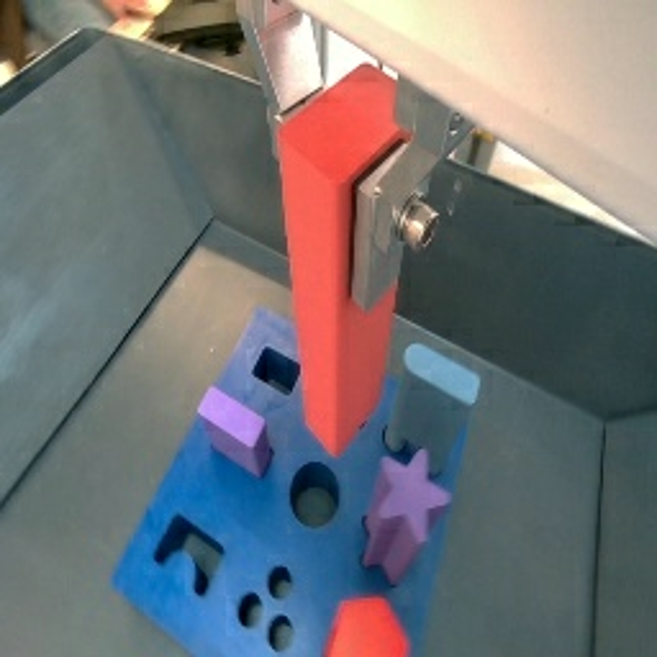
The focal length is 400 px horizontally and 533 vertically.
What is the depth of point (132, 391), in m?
0.44
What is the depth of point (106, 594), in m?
0.35
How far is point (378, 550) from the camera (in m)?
0.28
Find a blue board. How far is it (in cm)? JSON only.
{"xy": [270, 583], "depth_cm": 32.1}
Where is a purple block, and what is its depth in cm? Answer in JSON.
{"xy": [237, 432], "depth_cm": 31.0}
